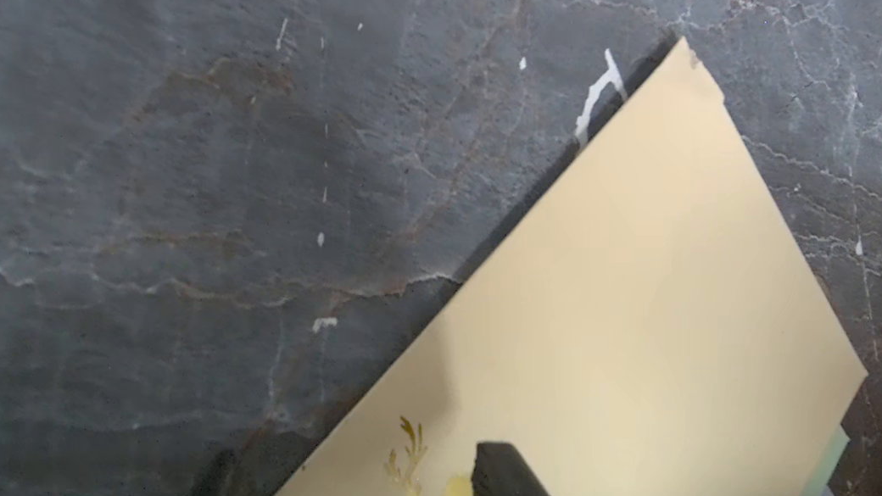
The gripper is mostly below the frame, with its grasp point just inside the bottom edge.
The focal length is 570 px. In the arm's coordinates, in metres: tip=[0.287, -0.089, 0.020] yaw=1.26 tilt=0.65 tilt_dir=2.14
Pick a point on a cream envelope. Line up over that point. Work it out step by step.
Cream envelope: pixel (639, 343)
Where the gripper would land: (340, 462)
Error right in the picture ≈ 0.076 m
Error up in the picture ≈ 0.011 m
Picture right, in the arm's axes = (cos(yaw), sin(yaw)) = (cos(1.26), sin(1.26)) = (0.306, 0.952)
Picture up, in the arm's axes = (-sin(yaw), cos(yaw)) = (-0.952, 0.306)
Move = error right × picture right + error up × picture up = 0.076 × (0.306, 0.952) + 0.011 × (-0.952, 0.306) = (0.013, 0.076) m
New position = tip + move = (0.287, -0.089) + (0.013, 0.076) = (0.300, -0.013) m
Distance to move = √(0.013² + 0.076²) = 0.077 m
Lined up before moving (within 0.02 m)? 0.077 ≥ 0.02, so no
